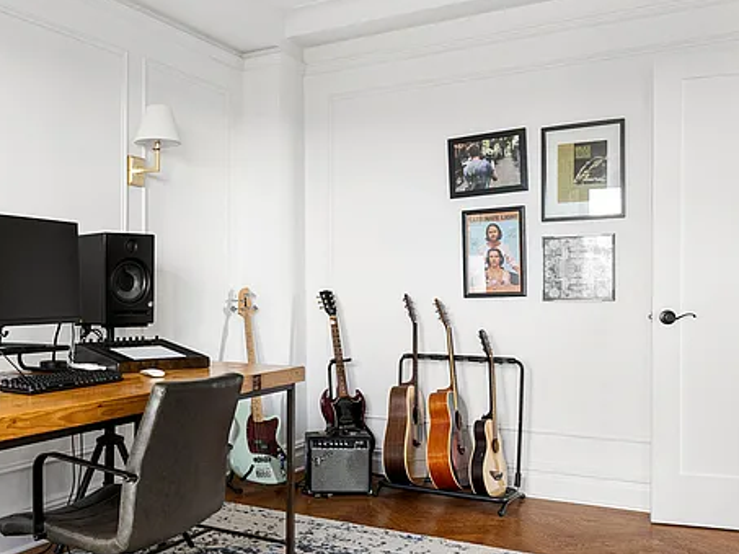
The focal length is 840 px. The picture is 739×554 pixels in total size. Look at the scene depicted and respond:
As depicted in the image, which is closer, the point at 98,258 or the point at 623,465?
the point at 98,258

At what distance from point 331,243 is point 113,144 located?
169cm

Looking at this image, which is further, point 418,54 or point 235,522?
point 418,54

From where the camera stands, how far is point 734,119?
177 inches

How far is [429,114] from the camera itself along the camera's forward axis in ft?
16.9

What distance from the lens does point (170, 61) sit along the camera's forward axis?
454cm

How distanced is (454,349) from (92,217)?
2199 mm

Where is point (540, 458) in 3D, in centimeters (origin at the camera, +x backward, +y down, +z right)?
(-486, 99, 87)

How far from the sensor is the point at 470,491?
4.64 m

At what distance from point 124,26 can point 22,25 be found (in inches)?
29.5

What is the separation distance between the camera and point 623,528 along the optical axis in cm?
432

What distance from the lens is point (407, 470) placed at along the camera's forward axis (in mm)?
4675

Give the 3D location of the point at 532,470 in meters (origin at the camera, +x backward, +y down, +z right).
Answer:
(-4.86, 1.05, 0.83)

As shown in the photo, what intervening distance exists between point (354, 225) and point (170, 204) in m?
1.24

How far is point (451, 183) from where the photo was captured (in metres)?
5.06

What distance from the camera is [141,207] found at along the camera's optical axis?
14.0 ft

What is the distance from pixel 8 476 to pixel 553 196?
316cm

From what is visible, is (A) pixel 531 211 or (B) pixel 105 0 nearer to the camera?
(B) pixel 105 0

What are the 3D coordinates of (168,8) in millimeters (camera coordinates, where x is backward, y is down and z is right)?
(-4335, -1408, -1068)

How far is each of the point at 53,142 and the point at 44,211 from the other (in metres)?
0.32

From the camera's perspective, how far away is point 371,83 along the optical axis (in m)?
5.27
